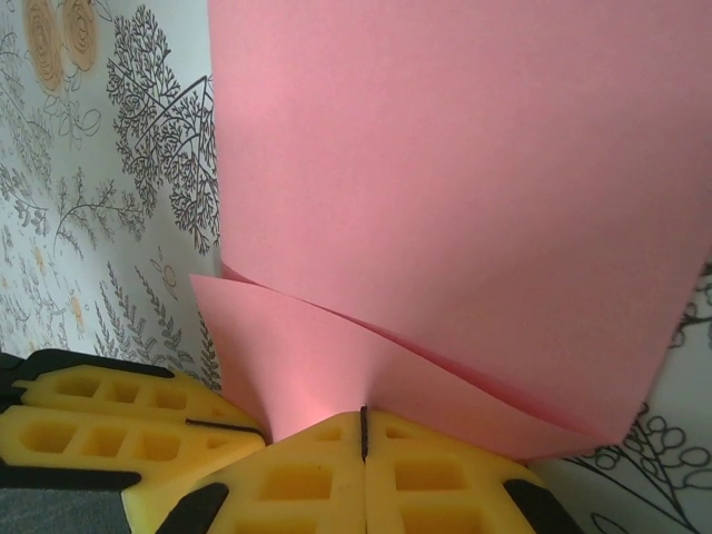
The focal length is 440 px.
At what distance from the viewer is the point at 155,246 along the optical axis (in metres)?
0.15

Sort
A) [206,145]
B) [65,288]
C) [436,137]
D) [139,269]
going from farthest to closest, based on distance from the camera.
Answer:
[65,288], [139,269], [206,145], [436,137]

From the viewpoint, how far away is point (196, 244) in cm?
12.7

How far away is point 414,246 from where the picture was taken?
2.94 inches

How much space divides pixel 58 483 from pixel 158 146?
90 millimetres

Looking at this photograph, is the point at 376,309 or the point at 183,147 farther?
the point at 183,147

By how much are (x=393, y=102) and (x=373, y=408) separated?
0.06 metres

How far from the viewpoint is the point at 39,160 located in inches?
8.40

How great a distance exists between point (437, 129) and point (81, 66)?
14.8 cm

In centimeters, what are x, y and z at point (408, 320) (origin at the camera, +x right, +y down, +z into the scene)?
(0.9, 1.0, 7.9)

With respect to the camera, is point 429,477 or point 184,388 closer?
point 429,477

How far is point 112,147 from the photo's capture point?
15.1 cm

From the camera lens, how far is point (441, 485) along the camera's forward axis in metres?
0.07

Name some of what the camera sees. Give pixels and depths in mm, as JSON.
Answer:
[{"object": "paper", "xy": [445, 200], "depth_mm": 69}]

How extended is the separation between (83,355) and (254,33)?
0.11 metres

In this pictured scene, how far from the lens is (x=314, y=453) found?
0.234 feet

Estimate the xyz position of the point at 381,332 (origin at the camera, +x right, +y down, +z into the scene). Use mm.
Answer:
(4, 13, 85)

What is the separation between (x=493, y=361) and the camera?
70 millimetres
